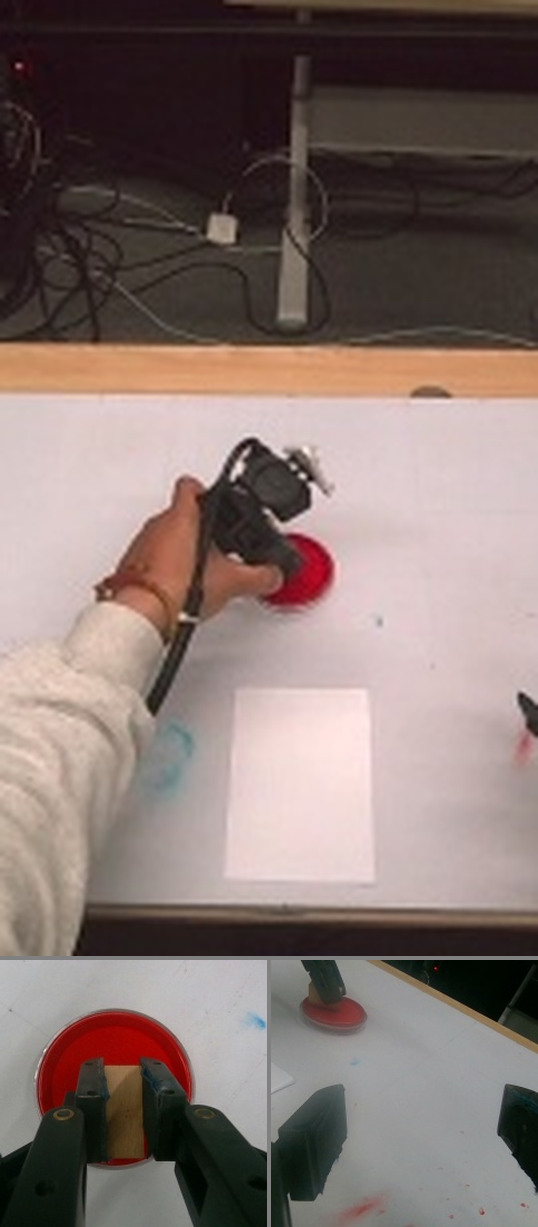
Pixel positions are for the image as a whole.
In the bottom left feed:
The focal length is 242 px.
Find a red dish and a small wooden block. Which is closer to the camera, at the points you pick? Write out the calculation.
Red dish: pixel (117, 1036), depth ≈ 12.2 cm
Small wooden block: pixel (125, 1112), depth ≈ 9.5 cm
Comparison: 9.5 < 12.2
Answer: small wooden block
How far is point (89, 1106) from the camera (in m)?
0.07
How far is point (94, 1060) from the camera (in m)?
0.10
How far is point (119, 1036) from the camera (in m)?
0.12
